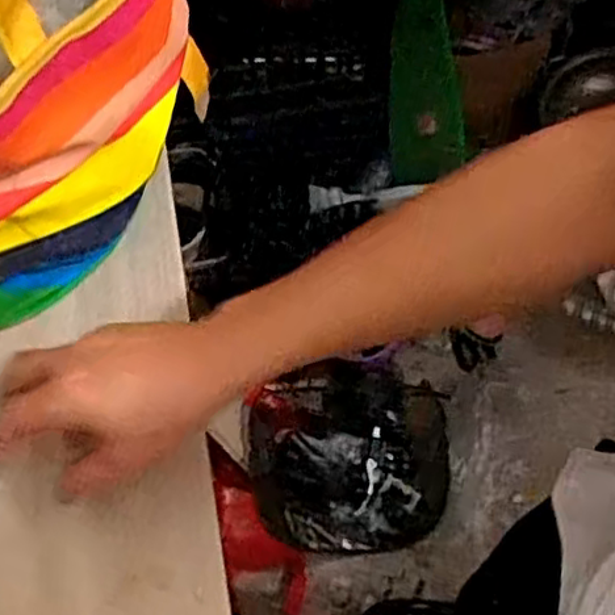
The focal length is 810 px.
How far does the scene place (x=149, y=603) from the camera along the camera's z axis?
518mm

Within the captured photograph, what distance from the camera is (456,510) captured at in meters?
1.40

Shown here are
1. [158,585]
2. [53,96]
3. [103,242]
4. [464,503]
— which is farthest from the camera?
[464,503]

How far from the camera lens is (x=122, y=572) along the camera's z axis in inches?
20.60

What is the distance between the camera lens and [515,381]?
142.1 centimetres

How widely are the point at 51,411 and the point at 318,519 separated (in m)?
0.98

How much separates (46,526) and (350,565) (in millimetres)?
928

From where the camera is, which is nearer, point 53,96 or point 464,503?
point 53,96

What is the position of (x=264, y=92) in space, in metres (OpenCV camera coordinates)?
(-0.076, -0.379, 1.382)

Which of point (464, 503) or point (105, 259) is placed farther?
point (464, 503)

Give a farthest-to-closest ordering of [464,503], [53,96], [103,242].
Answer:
[464,503], [103,242], [53,96]

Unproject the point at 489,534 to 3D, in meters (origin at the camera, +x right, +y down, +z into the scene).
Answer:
(0.294, 0.358, 1.388)

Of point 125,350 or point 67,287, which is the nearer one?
point 125,350

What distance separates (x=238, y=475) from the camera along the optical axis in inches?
54.77

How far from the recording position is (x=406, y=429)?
4.641 feet

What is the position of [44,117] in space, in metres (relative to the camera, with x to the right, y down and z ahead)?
(-0.149, -0.108, 0.445)

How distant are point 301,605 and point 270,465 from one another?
22.2 cm

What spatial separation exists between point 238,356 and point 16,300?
0.23 meters

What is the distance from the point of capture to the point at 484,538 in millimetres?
1393

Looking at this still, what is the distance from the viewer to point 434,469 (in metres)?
1.41

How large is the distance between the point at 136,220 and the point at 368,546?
926 mm

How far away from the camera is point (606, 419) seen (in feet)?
4.70

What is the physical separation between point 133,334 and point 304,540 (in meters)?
0.98
